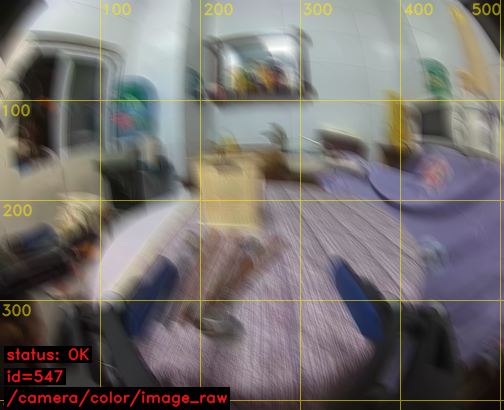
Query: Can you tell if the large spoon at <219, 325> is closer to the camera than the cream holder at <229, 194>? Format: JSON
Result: {"value": true}
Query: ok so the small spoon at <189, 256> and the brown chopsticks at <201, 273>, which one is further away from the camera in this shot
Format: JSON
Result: {"value": "small spoon"}
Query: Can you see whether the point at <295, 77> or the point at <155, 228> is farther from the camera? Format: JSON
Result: {"value": "point at <295, 77>"}
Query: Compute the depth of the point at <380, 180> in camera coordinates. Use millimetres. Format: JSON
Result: {"value_mm": 730}
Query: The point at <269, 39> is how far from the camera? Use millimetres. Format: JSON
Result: {"value_mm": 1057}
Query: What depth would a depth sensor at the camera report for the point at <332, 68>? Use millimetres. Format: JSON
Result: {"value_mm": 1062}
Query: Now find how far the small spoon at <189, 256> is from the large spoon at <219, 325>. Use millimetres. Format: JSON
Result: {"value_mm": 176}
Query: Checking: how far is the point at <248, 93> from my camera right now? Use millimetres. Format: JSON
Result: {"value_mm": 1195}
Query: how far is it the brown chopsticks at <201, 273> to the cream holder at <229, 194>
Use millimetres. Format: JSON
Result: {"value_mm": 182}
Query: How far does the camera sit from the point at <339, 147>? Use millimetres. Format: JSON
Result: {"value_mm": 1018}
